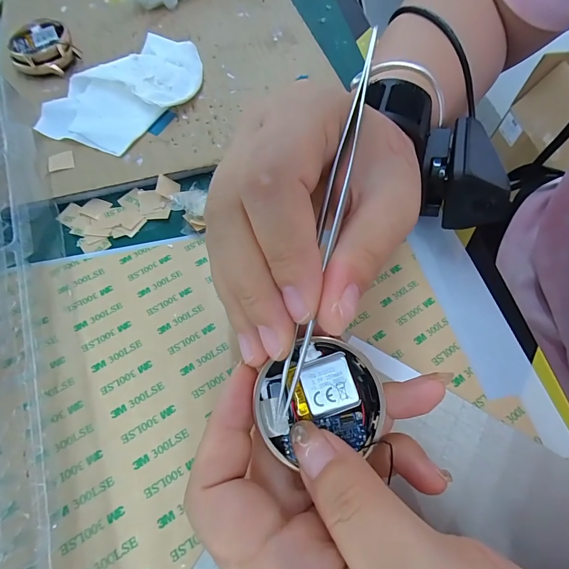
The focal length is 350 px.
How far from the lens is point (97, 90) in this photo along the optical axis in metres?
0.24

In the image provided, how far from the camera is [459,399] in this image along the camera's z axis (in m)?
0.17

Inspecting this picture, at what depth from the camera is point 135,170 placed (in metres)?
0.23

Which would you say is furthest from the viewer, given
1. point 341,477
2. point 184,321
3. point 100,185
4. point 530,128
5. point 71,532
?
point 530,128

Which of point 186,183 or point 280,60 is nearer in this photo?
point 186,183

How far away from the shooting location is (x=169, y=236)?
0.21 m

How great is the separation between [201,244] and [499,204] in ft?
0.53

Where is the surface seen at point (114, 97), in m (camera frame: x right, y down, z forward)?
(-0.118, -0.130, 0.244)

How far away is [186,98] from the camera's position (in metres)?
0.25

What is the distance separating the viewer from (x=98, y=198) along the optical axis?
0.23 meters

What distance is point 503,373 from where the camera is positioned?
174 mm

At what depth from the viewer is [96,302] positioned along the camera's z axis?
0.631 feet

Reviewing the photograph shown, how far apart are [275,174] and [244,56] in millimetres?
248

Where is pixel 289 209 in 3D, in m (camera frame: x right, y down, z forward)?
(0.001, -0.021, 0.096)

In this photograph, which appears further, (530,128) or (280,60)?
(530,128)

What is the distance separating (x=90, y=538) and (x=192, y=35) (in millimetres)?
350

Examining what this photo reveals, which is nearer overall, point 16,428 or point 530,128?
point 16,428

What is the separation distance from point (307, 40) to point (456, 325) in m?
0.27

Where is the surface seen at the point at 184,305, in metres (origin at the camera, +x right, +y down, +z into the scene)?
(-0.054, 0.012, 0.190)

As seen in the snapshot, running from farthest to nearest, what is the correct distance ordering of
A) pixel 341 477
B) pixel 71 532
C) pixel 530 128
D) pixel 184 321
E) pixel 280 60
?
pixel 530 128 → pixel 280 60 → pixel 184 321 → pixel 71 532 → pixel 341 477

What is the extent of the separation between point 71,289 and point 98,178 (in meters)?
0.08

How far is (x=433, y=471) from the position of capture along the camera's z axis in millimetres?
117

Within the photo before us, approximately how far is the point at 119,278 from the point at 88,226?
0.04 meters
